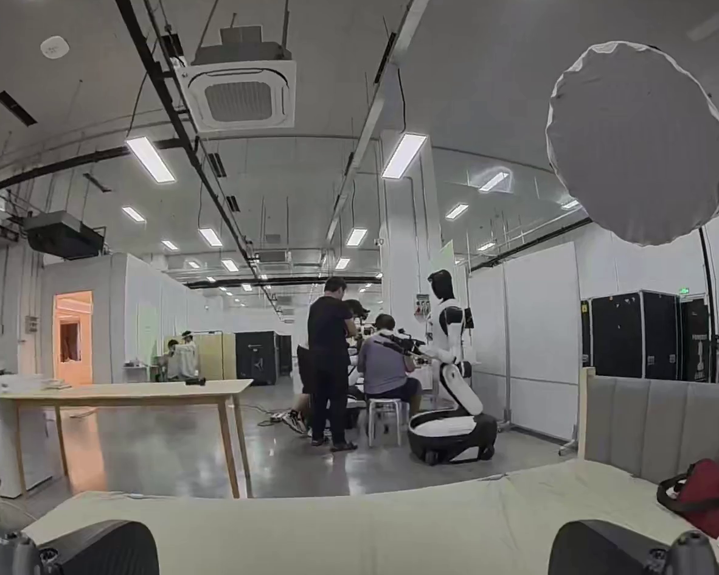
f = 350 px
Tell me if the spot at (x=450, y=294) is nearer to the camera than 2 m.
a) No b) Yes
a
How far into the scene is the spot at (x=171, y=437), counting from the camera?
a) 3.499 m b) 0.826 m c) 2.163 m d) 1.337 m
a
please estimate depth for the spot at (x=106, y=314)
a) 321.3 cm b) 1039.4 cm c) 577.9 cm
c
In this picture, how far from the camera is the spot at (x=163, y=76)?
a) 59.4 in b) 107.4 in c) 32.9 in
b
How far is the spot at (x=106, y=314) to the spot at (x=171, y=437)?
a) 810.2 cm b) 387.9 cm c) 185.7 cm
b
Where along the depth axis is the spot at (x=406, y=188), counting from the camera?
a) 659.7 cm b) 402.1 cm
a
